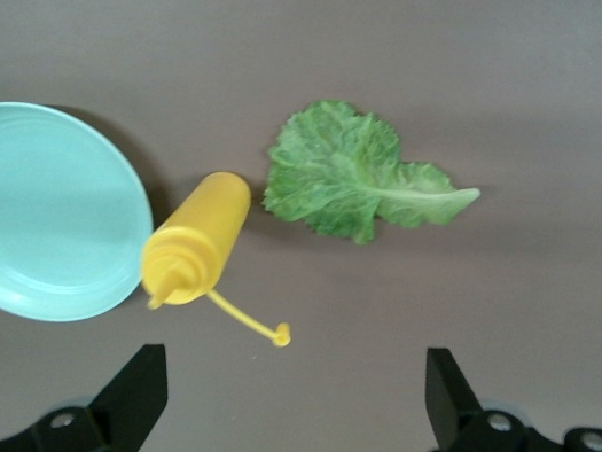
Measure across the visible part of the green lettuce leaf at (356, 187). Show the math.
Real size ≈ 13.6 cm
Edge pixels: (281, 131), (409, 226)
Size in the image = √((409 - 281)² + (226 - 131)²) = 159 px
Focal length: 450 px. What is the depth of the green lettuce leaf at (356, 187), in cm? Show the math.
Distance from the camera = focal length · real size / size in the image = 450 · 13.6 / 159 = 38.5 cm
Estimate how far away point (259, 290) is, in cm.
42.3
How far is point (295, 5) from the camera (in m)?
0.34
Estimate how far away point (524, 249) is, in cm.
40.9
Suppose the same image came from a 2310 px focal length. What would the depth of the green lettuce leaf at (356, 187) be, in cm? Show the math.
Distance from the camera = focal length · real size / size in the image = 2310 · 13.6 / 159 = 197.6 cm
